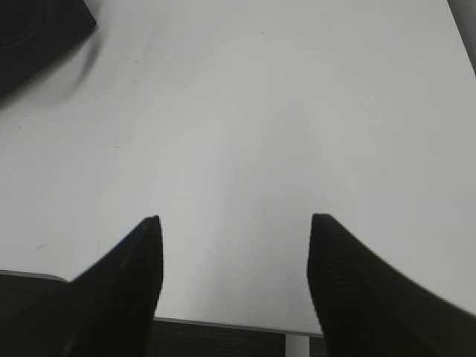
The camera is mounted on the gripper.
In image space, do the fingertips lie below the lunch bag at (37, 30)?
Yes.

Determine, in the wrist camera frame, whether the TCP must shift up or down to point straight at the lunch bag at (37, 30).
Up.

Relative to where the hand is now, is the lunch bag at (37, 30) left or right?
Left.

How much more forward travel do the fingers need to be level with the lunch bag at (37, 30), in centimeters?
29.9 cm.

